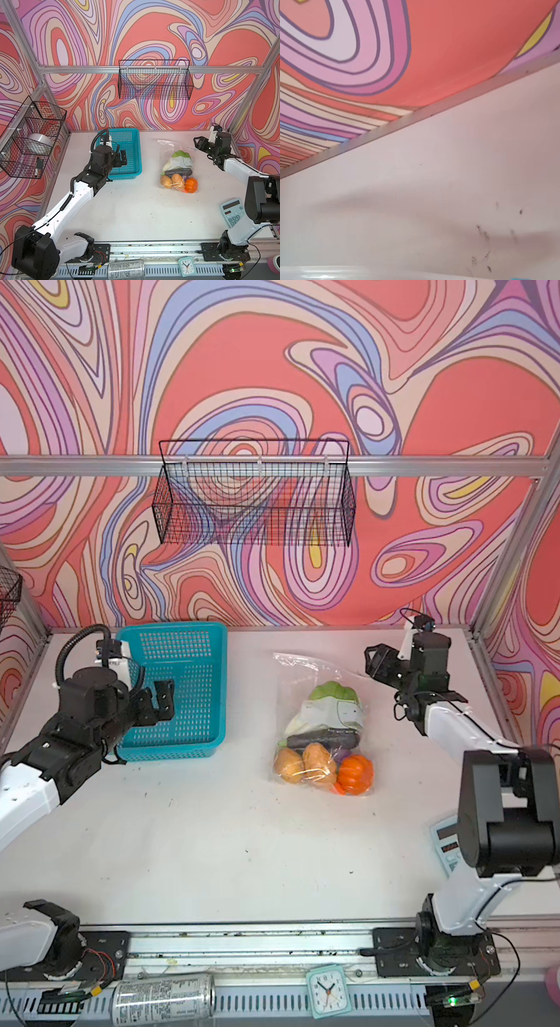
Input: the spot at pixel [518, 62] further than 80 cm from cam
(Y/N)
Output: N
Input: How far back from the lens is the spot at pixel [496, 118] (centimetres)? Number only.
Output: 32.8
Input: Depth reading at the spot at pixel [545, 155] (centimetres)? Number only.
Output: 27.8
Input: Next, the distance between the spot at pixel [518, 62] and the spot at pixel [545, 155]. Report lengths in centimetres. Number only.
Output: 13.5
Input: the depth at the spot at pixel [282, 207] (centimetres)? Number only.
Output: 42.8
